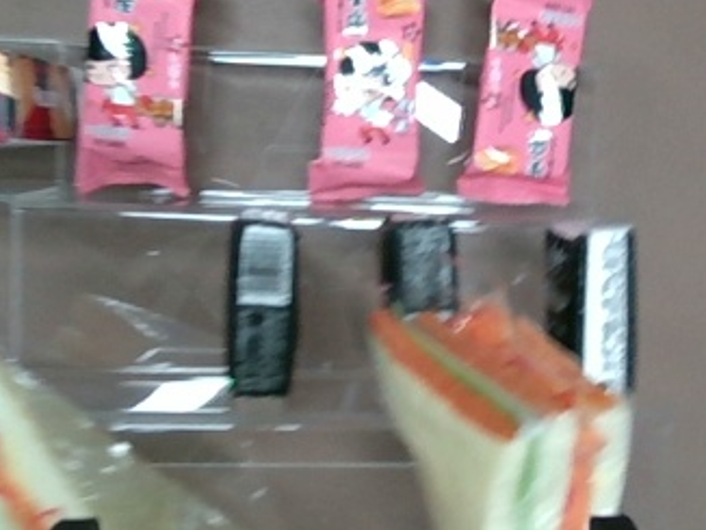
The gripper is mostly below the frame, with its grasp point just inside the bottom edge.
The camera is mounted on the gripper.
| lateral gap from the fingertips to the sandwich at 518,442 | 0.042 meters right |
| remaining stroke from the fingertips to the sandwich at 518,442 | 0.085 meters |
